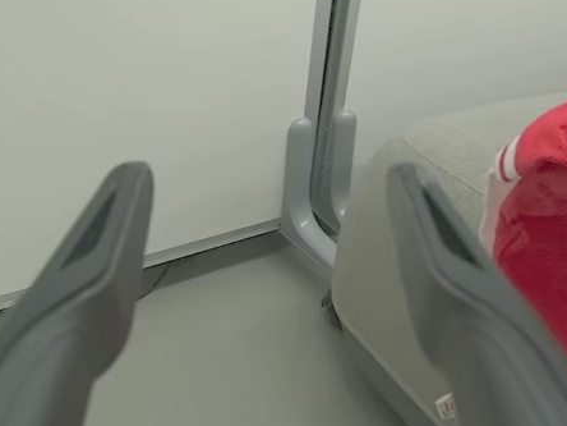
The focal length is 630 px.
further back: the surface at (310, 273) or the surface at (441, 126): surface at (310, 273)
the surface at (529, 64) range from camera (centimeters): 108.2
distance from camera to the surface at (450, 108) (centimeters): 102.8
distance camera to the surface at (378, 136) (centimeters): 98.1
the surface at (529, 7) depth estimate (centimeters): 100.3
the surface at (198, 191) depth value (centimeters): 84.5
